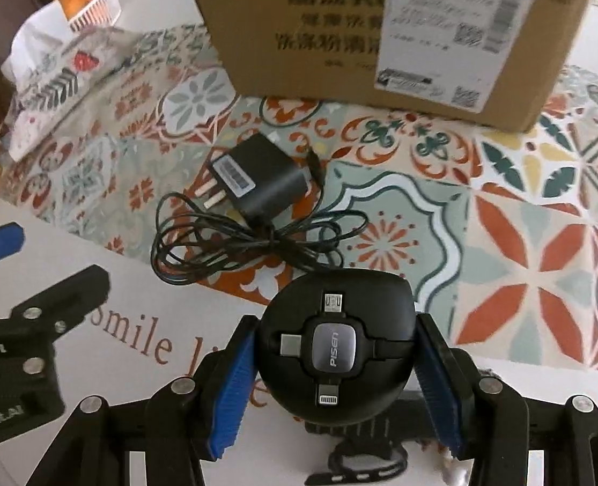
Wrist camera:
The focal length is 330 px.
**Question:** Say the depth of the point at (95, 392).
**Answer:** roughly 18.4cm

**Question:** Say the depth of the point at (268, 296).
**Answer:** roughly 18.6cm

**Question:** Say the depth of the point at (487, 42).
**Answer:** roughly 13.8cm

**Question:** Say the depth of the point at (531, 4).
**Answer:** roughly 10.3cm

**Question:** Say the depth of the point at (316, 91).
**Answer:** roughly 22.6cm

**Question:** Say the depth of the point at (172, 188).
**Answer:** roughly 23.3cm

